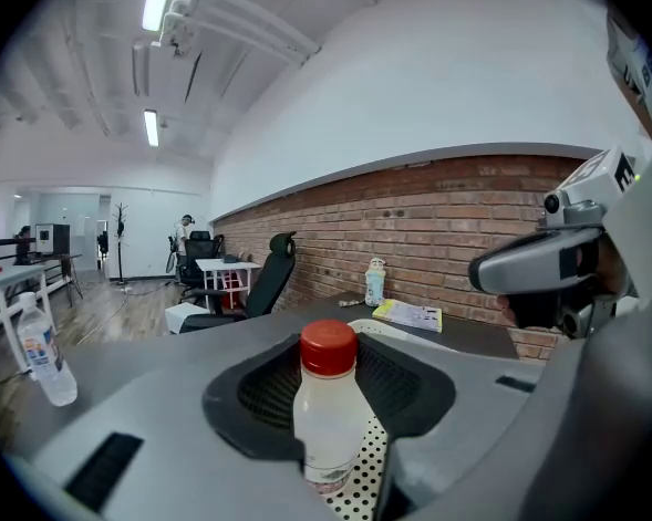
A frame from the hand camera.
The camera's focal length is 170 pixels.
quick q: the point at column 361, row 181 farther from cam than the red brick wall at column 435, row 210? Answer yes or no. Yes.
